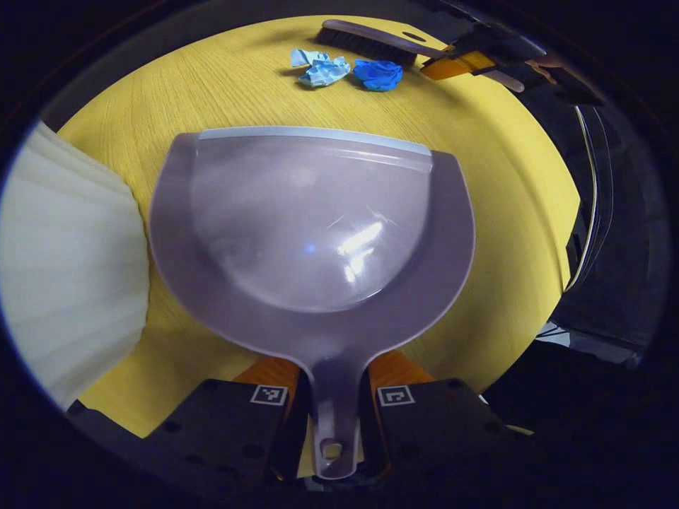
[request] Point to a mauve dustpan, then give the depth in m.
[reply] x=311, y=226, 0.15 metres
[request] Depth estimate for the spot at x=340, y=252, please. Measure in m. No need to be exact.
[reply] 0.16
